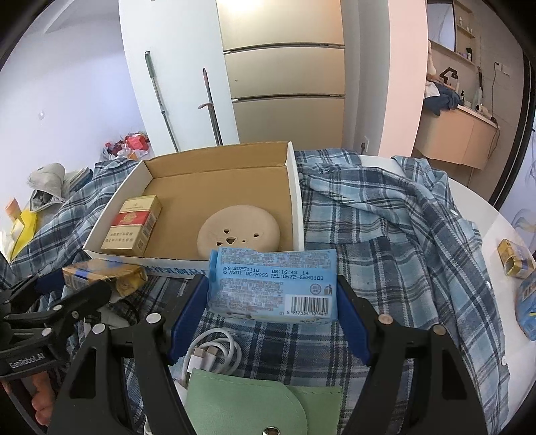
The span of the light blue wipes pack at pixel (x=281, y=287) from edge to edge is four centimetres.
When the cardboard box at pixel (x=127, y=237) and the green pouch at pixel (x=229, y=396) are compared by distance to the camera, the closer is the green pouch.
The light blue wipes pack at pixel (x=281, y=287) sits ten centimetres from the camera.
